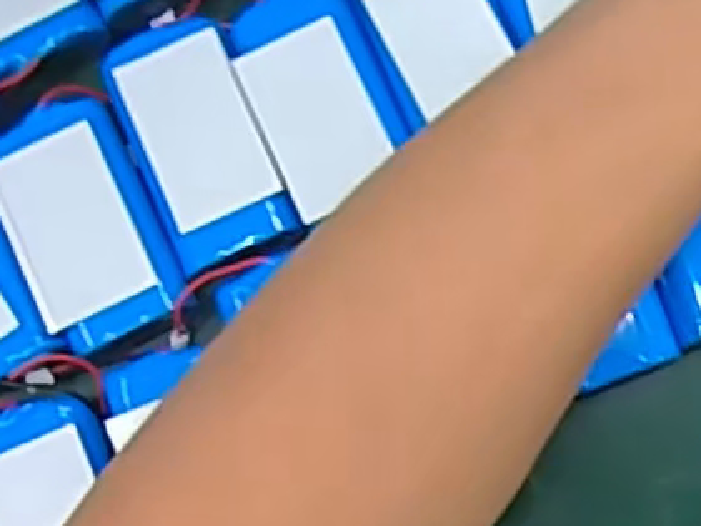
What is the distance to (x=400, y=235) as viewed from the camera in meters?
0.24

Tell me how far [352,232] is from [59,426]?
0.11m

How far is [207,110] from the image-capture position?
31.2 cm

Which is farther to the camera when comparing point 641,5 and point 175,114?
point 175,114

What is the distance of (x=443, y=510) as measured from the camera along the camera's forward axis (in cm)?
23.9

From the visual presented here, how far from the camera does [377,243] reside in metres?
0.24

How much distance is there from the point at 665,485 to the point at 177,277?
147 mm

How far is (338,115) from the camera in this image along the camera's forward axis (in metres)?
0.31

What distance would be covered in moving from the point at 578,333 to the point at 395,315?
4.4 cm

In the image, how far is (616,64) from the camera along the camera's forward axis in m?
0.25

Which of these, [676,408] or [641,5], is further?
[676,408]

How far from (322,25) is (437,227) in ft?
0.32

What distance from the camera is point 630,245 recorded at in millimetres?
246

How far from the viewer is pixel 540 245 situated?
239 mm

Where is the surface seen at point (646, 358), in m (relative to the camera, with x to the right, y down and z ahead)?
(0.081, 0.026, 0.297)

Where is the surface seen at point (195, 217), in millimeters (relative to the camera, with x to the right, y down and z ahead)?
(-42, -12, 310)

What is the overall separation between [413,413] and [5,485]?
5.31 inches

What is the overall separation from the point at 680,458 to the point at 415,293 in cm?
11.3

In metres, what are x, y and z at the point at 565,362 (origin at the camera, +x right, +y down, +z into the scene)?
(0.048, 0.022, 0.248)

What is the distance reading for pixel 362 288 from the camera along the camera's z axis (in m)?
0.24
